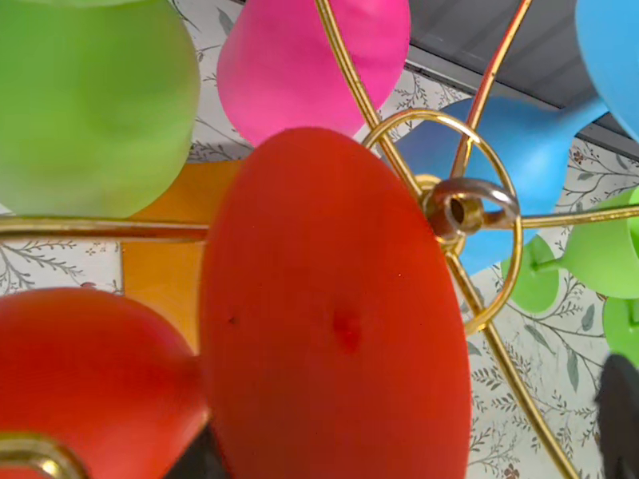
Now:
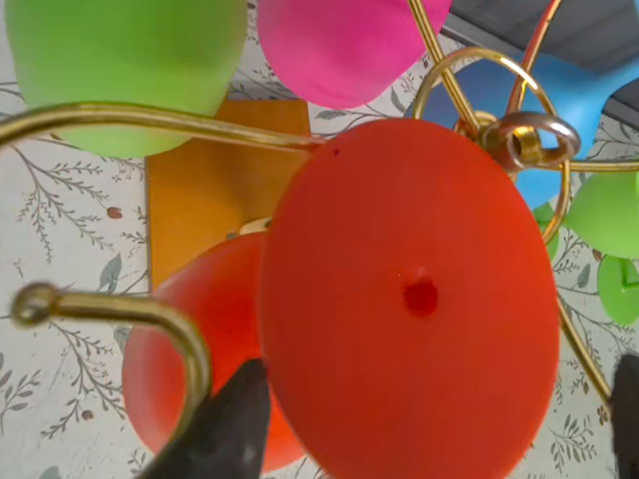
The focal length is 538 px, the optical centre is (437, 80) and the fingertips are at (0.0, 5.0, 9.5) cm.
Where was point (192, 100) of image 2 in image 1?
[145, 172]
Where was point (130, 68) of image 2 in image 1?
[80, 144]
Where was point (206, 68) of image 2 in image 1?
[156, 139]
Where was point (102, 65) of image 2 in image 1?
[51, 143]
